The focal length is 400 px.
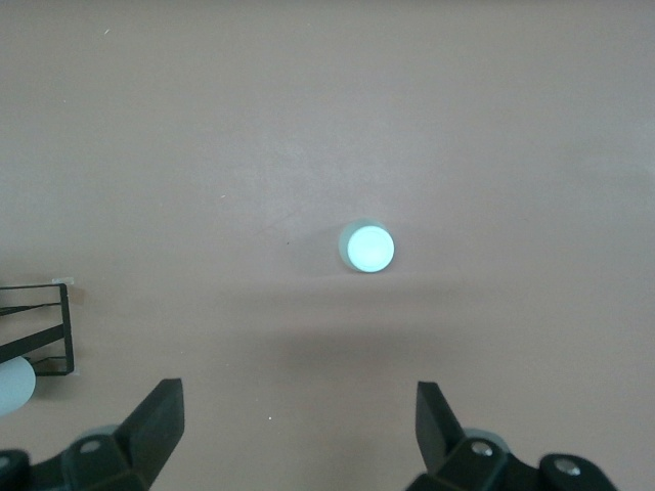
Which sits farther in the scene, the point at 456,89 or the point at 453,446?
the point at 456,89

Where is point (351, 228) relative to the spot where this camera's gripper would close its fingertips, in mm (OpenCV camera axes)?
(41, -86, 393)

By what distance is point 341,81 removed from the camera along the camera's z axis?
544 millimetres

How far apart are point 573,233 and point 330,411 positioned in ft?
1.42

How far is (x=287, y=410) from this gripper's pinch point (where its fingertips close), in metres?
0.45

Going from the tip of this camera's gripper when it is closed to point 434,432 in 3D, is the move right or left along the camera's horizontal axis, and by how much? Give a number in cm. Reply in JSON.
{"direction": "right", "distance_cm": 4.3}

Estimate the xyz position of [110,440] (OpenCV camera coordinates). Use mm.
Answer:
(-61, 53, 108)

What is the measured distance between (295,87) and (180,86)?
159 mm

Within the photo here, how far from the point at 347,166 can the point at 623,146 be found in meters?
0.39

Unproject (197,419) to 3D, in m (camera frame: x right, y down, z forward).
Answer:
(-0.194, 0.252, 0.574)

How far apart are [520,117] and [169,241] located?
0.52 meters

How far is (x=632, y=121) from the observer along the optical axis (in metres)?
0.55

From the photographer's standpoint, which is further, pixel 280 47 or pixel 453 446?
pixel 280 47

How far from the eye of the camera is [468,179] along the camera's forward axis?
55.3cm

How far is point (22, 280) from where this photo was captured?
22.10 inches

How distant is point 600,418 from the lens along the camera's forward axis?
575mm

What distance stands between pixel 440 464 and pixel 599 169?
584 millimetres

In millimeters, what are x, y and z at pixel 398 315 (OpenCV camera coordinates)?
(98, 98, 565)

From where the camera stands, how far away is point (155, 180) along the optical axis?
552 mm

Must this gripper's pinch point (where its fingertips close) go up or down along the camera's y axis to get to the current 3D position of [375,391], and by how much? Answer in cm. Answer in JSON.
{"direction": "down", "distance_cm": 14.9}

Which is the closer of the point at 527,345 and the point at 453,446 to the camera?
the point at 453,446

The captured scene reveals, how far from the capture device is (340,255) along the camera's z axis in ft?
1.84

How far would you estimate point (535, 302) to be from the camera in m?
0.56

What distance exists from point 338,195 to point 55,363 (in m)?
0.47

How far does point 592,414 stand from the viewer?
1.884ft
